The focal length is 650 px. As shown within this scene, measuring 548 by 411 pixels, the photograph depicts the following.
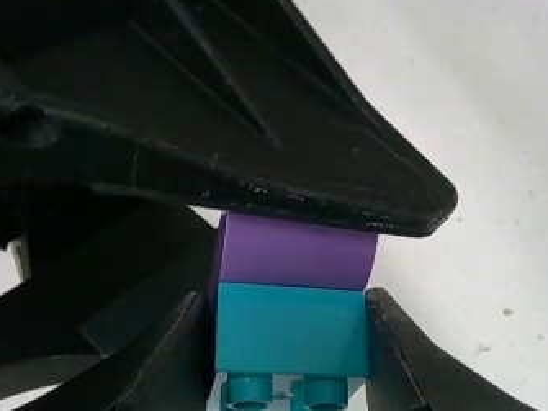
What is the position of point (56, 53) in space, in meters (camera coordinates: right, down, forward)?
(-0.041, -0.028, 0.124)

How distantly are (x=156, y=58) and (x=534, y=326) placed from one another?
32.7 centimetres

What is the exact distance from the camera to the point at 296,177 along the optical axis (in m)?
0.119

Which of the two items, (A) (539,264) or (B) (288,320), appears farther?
(A) (539,264)

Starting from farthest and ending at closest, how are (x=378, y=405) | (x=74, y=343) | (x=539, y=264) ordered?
(x=539, y=264) > (x=74, y=343) > (x=378, y=405)

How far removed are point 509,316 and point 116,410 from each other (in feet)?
1.163

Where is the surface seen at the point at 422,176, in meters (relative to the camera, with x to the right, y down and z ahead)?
(0.030, -0.006, 0.128)

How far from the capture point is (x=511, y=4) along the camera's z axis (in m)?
0.459

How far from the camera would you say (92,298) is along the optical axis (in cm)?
17.7

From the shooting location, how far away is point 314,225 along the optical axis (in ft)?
0.434

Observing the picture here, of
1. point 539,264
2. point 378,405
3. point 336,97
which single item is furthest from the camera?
point 539,264

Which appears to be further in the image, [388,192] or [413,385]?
[388,192]

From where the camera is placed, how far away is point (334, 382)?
130mm

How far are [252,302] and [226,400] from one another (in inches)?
0.80

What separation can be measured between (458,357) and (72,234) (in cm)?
29.1

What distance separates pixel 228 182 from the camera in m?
0.117

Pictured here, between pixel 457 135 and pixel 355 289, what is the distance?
33.8 cm

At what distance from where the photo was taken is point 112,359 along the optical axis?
103mm

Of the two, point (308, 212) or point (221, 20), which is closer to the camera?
point (308, 212)

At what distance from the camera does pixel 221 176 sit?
116mm

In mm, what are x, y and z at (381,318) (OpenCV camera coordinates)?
(20, 21, 119)

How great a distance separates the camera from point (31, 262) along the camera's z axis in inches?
7.07

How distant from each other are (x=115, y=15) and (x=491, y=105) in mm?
361
